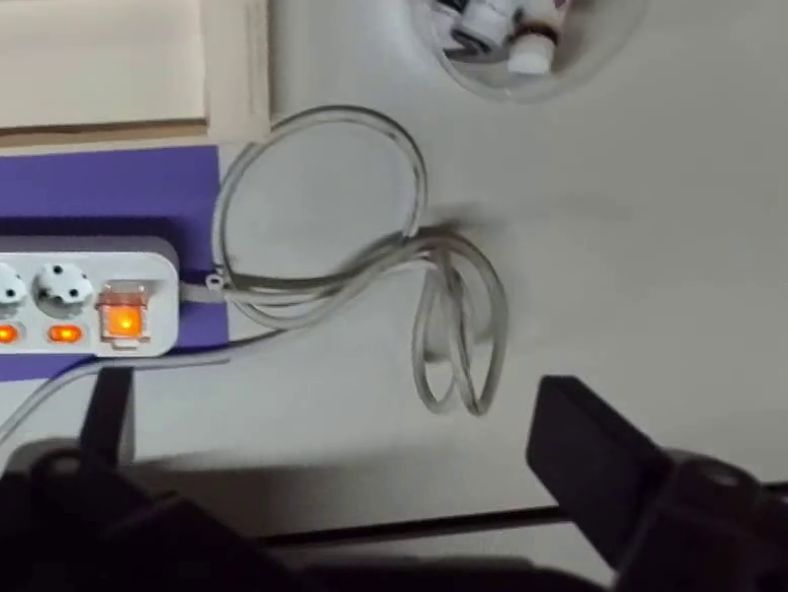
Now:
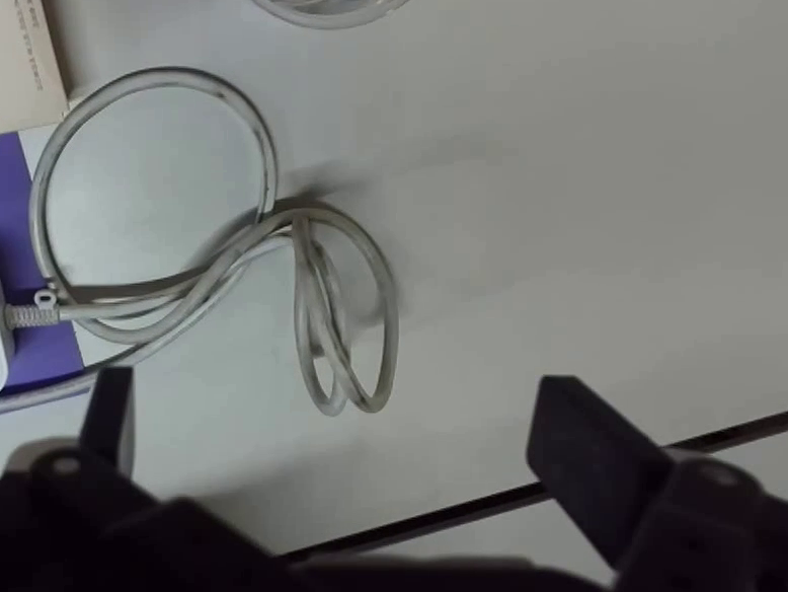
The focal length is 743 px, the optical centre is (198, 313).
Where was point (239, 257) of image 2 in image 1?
[382, 271]
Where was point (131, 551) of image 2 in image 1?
on the gripper
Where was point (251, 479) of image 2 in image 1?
[348, 460]
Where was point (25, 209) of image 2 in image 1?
[211, 207]
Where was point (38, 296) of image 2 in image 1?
[210, 278]
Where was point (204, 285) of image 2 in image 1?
[349, 289]
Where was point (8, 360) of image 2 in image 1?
[178, 326]
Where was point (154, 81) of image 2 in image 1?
[339, 117]
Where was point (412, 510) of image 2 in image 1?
[481, 510]
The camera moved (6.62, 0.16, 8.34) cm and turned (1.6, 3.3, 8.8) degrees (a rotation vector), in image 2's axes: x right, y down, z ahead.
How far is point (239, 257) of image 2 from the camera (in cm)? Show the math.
In image 1: (382, 271)
Lens distortion: small
With the camera's turn undone = (382, 271) rotated by (-1.6, -3.3, -8.8) degrees = (330, 268)
Shift in x = 330 - 239 = 91 px
Pixels from centre = 330 - 198 = 132 px
Depth = (focal length · move right - pixels from centre · move ahead) / shift = (743 · 6.62 - 132 · 8.34) / 91 = (4918.66 - 1100.88) / 91 = 3817.78 / 91 = 42.0 cm
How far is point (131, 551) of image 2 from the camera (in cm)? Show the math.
In image 1: it moves with the camera, so can't triangulate
Depth by eye ≈ 9.0 cm
